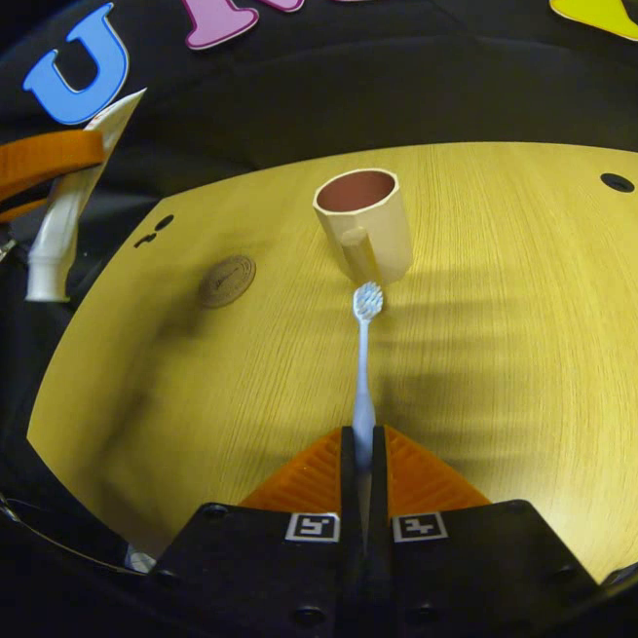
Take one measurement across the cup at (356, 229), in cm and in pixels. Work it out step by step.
True size ≈ 7.3 cm
Edges: (327, 237), (406, 217)
Size in the image = √((406 − 327)² + (237 − 217)²) = 81 px
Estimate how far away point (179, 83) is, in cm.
33.0
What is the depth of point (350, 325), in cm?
29.3
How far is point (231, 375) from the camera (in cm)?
28.9
